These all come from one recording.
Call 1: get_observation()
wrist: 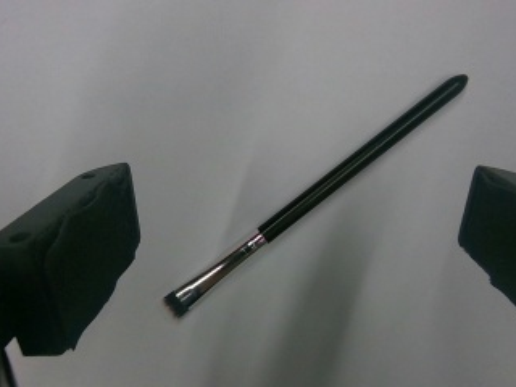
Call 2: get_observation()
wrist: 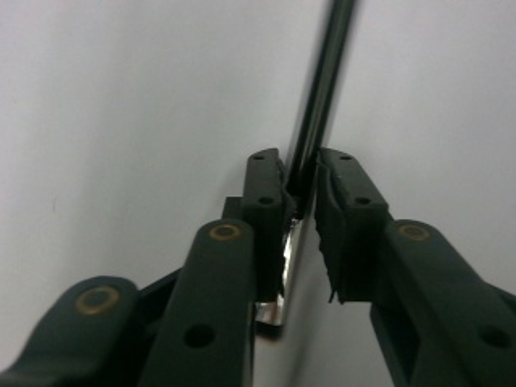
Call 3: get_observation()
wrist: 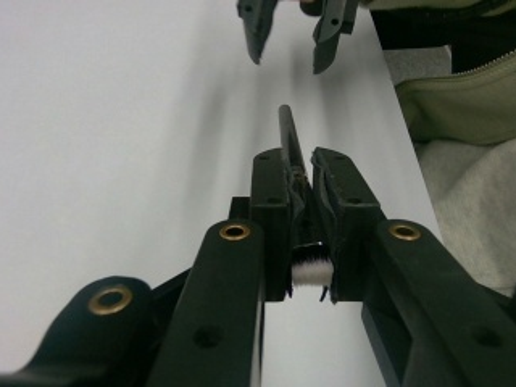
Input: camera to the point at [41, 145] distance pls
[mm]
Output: 256 millimeters, roughly.
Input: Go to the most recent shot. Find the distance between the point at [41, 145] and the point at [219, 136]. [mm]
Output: Roughly 127 millimeters.
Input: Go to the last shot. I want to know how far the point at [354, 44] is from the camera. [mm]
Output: The camera is 335 millimeters from the point at [354, 44].
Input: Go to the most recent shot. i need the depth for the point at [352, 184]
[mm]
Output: Its depth is about 94 millimeters.
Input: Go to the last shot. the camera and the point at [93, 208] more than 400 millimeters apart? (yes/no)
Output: no
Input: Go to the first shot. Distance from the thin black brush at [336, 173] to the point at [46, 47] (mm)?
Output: That's roughly 131 millimeters.
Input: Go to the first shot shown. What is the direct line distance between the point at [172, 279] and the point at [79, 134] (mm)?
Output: Approximately 70 millimeters.
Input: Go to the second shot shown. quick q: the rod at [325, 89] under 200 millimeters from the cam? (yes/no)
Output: yes
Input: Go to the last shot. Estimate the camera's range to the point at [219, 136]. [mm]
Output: It's 260 millimeters away.
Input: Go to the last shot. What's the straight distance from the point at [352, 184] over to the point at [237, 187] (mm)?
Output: About 142 millimeters.
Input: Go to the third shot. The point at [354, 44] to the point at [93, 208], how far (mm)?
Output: Approximately 273 millimeters.
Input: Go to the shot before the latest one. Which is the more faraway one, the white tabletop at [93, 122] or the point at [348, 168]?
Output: My answer is the white tabletop at [93, 122].
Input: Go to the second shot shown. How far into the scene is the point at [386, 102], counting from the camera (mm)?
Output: It's 105 millimeters away.
